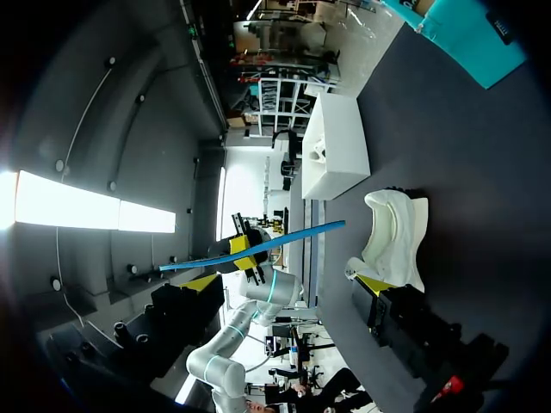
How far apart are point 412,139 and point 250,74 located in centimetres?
339.8

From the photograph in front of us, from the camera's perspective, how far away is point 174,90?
8.256 feet

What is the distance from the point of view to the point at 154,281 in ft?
7.657

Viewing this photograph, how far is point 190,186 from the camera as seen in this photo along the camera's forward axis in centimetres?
443.7

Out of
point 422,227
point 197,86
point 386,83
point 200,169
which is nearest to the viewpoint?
point 422,227

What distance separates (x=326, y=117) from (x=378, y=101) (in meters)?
0.169

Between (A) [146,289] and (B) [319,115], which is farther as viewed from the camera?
(A) [146,289]

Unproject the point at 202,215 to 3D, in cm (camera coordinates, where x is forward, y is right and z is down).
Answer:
(467.7, -240.0, 10.6)

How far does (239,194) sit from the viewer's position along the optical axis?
4831 mm

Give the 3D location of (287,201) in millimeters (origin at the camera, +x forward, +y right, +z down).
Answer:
(4405, -30, -243)

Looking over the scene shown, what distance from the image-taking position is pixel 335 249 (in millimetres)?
772

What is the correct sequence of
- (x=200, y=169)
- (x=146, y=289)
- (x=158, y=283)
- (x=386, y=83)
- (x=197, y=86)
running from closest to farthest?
(x=386, y=83) < (x=146, y=289) < (x=158, y=283) < (x=197, y=86) < (x=200, y=169)

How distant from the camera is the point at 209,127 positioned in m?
4.217

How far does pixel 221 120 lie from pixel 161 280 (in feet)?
14.309

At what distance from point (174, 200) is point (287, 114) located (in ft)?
10.936

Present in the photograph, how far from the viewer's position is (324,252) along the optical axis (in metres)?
0.944

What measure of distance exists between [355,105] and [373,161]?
0.756 ft

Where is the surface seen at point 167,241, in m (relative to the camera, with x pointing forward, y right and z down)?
(3.347, -2.695, 0.660)

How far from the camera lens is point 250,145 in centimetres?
485.6

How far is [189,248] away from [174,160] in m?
2.437

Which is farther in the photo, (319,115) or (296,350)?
(296,350)

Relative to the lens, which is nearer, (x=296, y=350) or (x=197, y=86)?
(x=296, y=350)

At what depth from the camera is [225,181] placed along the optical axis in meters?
4.874
